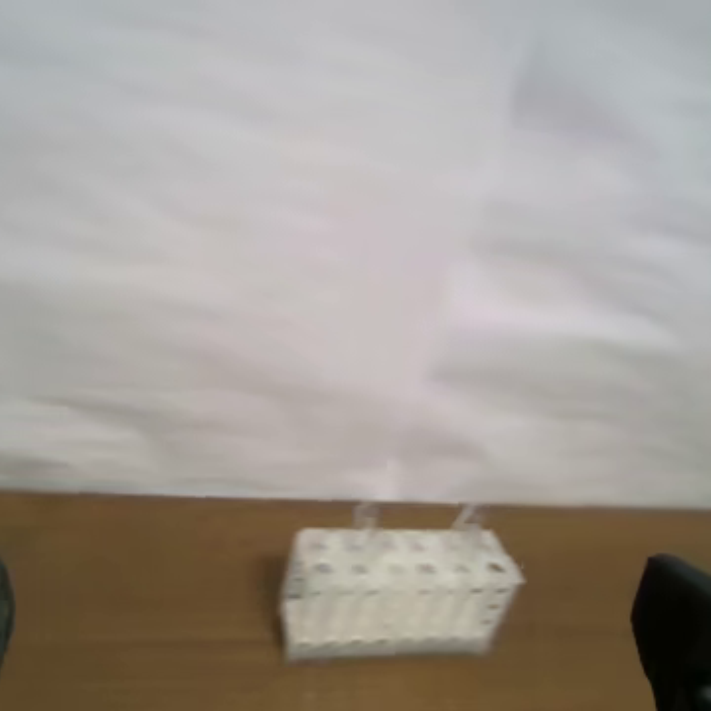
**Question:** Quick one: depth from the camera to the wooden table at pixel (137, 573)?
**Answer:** Maybe 558 millimeters.

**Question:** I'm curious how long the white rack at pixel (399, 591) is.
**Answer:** 188 millimeters or so.

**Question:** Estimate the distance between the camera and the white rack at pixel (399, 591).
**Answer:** 489 millimeters from the camera.

